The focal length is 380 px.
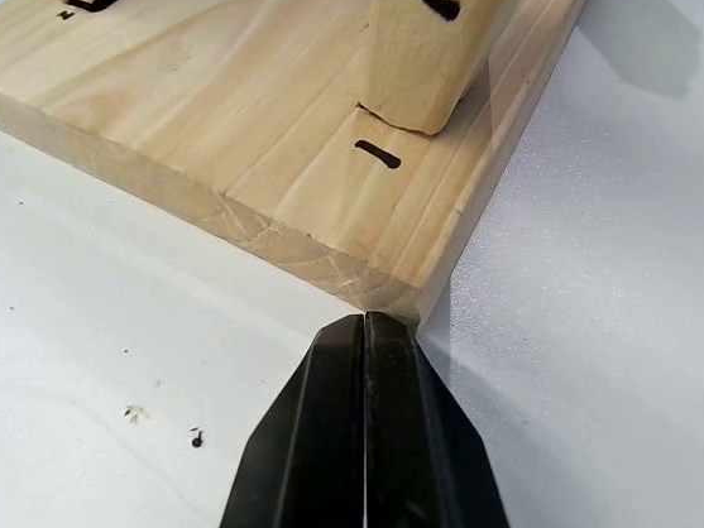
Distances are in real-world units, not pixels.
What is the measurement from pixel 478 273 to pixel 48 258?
12.9 cm

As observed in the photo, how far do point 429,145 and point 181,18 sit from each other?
0.096 meters

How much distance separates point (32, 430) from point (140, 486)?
0.109 feet

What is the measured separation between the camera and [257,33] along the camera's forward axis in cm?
12.6

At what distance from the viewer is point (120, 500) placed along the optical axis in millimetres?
88

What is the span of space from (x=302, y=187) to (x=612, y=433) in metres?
0.095

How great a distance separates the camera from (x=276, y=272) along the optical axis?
0.378ft

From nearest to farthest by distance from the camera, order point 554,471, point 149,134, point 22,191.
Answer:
point 554,471 < point 149,134 < point 22,191

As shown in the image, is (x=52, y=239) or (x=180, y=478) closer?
(x=180, y=478)

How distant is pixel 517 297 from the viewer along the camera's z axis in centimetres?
10.3

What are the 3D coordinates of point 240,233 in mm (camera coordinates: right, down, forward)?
(-30, -8, 107)

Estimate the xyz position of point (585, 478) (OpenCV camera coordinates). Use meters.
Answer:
(0.054, 0.049, 0.082)

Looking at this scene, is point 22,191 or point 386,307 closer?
point 386,307

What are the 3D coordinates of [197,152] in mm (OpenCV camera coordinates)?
(-39, -28, 103)

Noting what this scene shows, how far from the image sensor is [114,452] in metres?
0.093

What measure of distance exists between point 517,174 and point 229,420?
0.111 metres

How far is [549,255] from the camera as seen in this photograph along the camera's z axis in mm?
108

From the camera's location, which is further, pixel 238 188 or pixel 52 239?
pixel 52 239

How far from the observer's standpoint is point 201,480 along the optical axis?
89 mm

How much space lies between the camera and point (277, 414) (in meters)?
0.063

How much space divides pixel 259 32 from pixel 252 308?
0.281 ft

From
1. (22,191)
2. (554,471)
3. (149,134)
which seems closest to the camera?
(554,471)

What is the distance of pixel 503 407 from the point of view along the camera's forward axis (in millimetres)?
90
